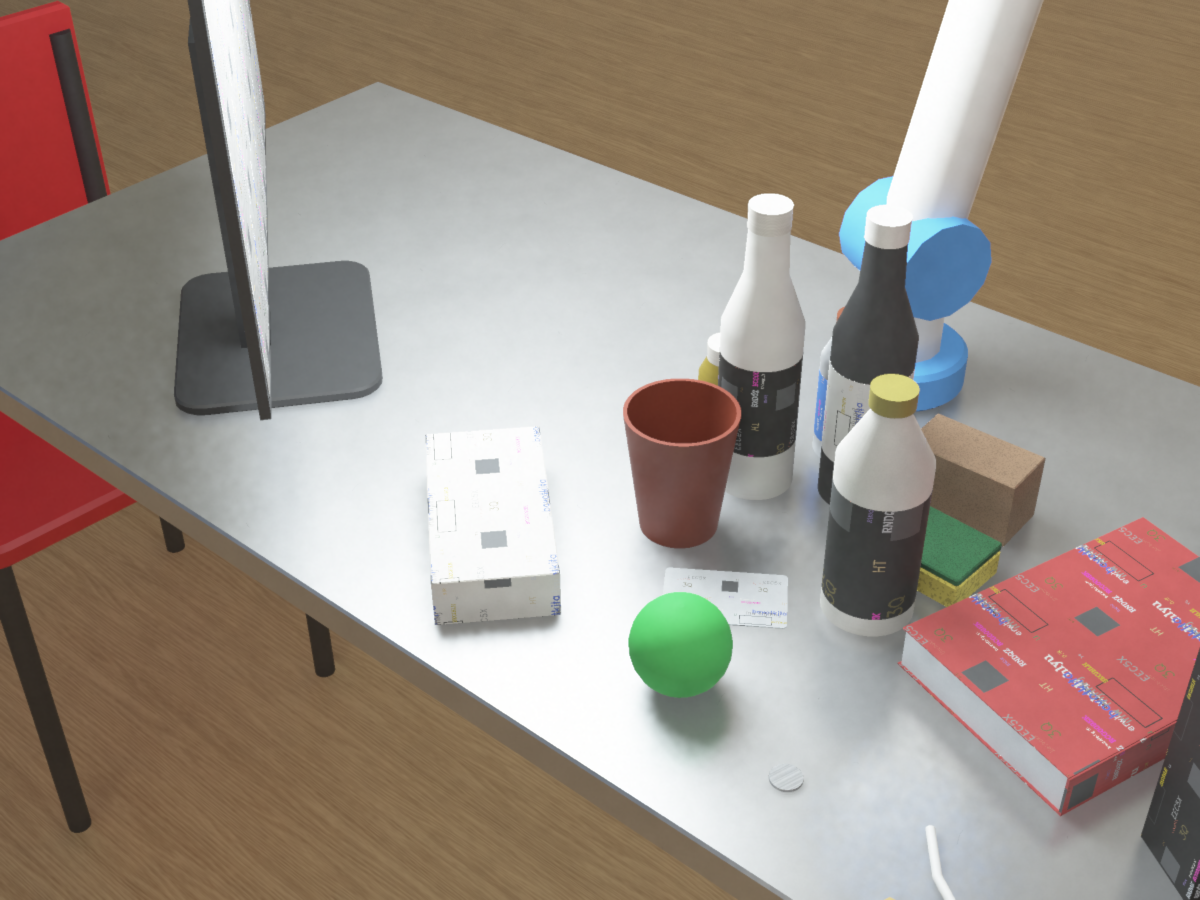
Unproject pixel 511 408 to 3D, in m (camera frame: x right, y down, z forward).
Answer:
(-0.072, -0.034, 1.237)

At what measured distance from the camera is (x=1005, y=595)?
1.003 m

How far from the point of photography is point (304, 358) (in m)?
1.281

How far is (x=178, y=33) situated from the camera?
4036 mm

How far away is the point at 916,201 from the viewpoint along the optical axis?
3.764 ft

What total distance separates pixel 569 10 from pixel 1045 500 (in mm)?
3285

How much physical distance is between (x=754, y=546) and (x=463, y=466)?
0.219 meters

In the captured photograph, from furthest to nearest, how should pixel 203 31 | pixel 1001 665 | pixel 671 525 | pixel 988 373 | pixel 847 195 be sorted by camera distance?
pixel 847 195 > pixel 988 373 > pixel 671 525 > pixel 1001 665 > pixel 203 31

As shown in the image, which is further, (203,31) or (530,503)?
(530,503)

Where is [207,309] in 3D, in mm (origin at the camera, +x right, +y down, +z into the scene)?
(-348, -124, 1346)

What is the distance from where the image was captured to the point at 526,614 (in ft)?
3.393

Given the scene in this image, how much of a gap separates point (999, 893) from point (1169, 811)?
10.5 centimetres

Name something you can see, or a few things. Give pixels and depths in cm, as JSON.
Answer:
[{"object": "book", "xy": [1071, 662], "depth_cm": 95.2}, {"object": "box", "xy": [982, 478], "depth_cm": 107.5}]

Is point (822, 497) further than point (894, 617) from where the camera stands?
Yes

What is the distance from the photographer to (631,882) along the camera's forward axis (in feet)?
5.996

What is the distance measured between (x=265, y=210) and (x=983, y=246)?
1.921 ft

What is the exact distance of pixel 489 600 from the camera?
1023mm

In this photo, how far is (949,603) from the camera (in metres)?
1.036
